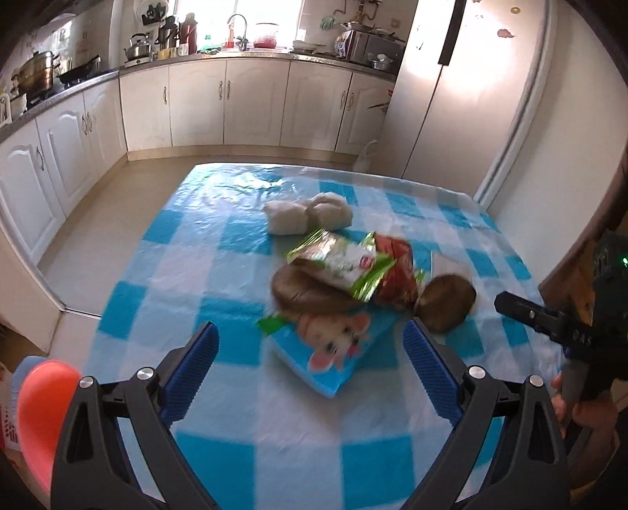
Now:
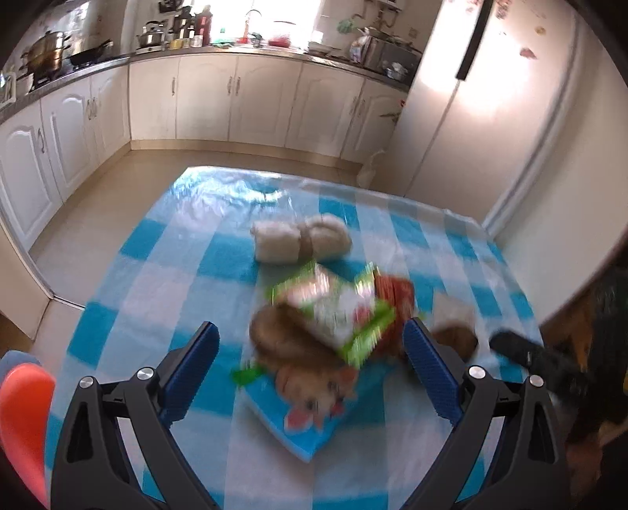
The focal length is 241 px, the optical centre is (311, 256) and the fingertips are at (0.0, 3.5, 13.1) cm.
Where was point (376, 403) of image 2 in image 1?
[388, 349]
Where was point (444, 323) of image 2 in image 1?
[442, 275]
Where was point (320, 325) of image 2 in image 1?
[331, 273]
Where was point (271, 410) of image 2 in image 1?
[296, 354]
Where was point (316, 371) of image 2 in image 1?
[332, 319]
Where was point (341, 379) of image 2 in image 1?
[356, 326]
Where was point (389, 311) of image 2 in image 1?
[390, 261]
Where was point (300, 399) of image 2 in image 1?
[320, 344]
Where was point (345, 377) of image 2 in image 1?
[359, 324]
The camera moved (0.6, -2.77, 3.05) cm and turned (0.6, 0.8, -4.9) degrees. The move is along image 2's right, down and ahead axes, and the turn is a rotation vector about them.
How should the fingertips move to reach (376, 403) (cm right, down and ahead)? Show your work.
In image 1: (388, 349)
Lens distortion: too large to triangulate
Estimated depth ≈ 15.5 cm
Right of the camera ≈ 5.0 cm
Down from the camera ≈ 11.3 cm
From the fingertips = (right, down, depth) - fingertips = (5.0, 11.3, 15.5) - (0.0, 3.5, 13.1) = (5.0, 7.8, 2.4) cm
Between the fingers? no
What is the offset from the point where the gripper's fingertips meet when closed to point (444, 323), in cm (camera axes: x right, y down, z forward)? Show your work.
In image 1: (442, 275)
Lens distortion: too large to triangulate
Estimated depth ≈ 21.3 cm
Right of the camera ≈ 13.6 cm
Down from the camera ≈ 6.9 cm
From the fingertips = (right, down, depth) - fingertips = (13.6, 6.9, 21.3) - (0.0, 3.5, 13.1) = (13.6, 3.4, 8.2) cm
Between the fingers? no
